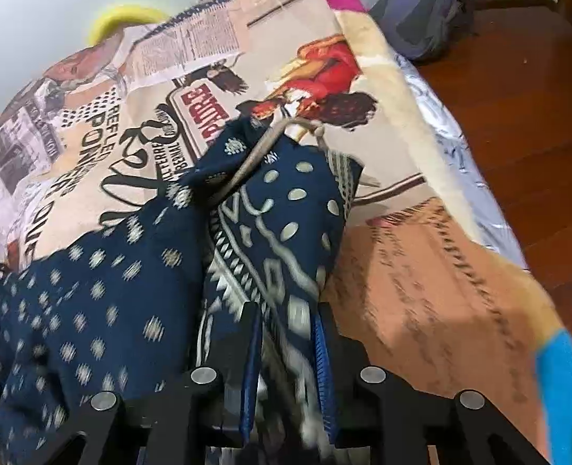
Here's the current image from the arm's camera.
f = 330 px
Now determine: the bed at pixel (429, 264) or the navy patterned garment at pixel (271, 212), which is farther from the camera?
the bed
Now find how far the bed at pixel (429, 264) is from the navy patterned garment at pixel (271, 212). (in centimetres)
10.3 centimetres
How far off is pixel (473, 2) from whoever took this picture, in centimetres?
107.8 centimetres
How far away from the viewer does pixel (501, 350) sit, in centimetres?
13.9 centimetres
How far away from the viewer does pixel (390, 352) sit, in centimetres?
14.7 centimetres
